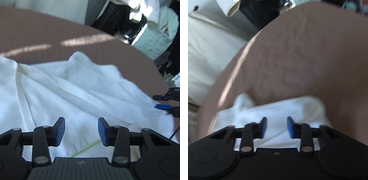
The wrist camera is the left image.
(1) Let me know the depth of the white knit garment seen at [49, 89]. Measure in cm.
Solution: about 26.6 cm
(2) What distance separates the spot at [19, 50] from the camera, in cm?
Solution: about 31.3 cm
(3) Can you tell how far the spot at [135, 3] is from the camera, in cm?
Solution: about 75.5 cm
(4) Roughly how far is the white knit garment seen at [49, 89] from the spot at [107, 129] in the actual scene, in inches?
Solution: about 7.3 in
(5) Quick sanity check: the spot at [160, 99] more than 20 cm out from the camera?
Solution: yes
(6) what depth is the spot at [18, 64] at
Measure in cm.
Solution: about 25.1 cm
